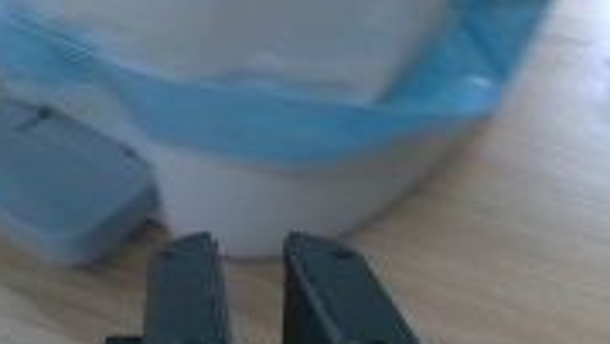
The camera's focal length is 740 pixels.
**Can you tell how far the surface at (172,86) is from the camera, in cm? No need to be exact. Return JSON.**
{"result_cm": 16}

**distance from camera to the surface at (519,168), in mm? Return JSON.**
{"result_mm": 247}

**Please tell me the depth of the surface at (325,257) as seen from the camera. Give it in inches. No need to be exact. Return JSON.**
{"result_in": 4}

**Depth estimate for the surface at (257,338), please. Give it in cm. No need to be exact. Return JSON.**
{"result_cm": 20}

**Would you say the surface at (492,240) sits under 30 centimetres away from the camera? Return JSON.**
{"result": true}

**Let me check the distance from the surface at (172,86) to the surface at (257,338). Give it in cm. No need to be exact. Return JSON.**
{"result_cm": 7}

